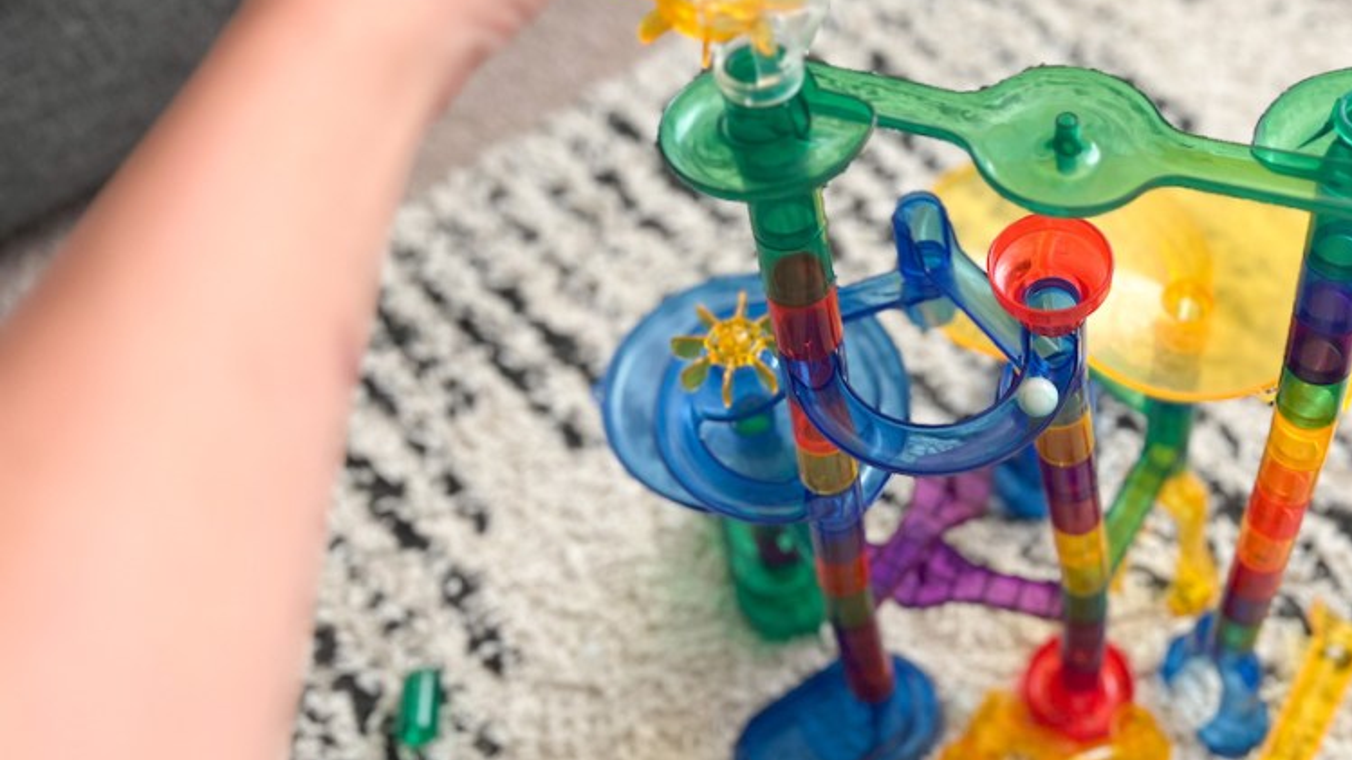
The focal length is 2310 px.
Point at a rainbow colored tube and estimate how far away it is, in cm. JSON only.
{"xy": [816, 455], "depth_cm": 88.4}
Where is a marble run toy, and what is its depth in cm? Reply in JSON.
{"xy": [1024, 313], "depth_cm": 82.6}
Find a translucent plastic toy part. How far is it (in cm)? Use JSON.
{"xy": [1147, 152], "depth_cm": 80.4}
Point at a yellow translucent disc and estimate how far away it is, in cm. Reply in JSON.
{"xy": [1179, 291], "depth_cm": 96.6}
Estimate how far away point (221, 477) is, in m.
0.650
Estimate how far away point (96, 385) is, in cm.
64.2
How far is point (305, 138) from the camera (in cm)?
66.8
